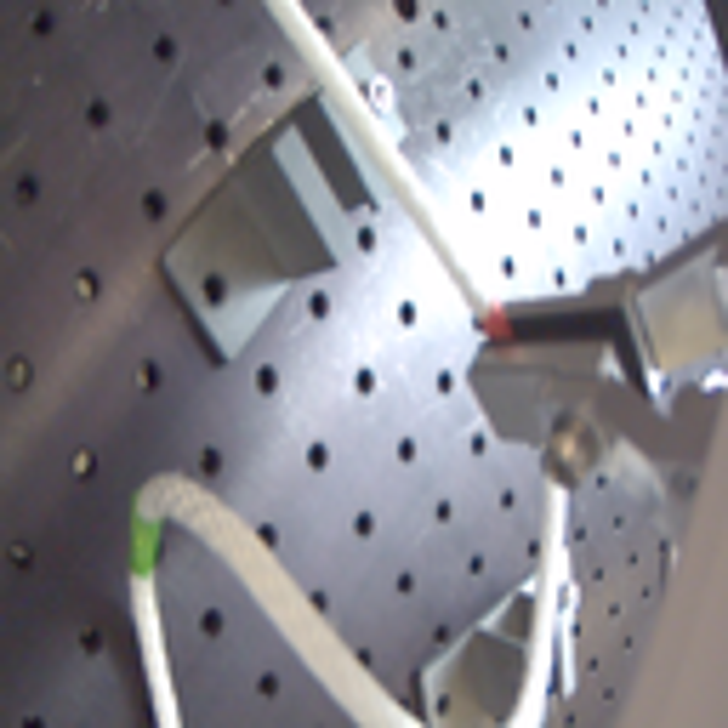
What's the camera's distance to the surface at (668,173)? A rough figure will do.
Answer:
32 cm.
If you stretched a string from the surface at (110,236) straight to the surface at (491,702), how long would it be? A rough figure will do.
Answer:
18 cm.
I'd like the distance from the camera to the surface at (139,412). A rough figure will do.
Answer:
15 cm.
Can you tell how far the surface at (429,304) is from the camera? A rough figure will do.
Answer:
21 cm.
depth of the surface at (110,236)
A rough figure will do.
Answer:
14 cm.
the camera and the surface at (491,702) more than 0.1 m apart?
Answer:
Yes.
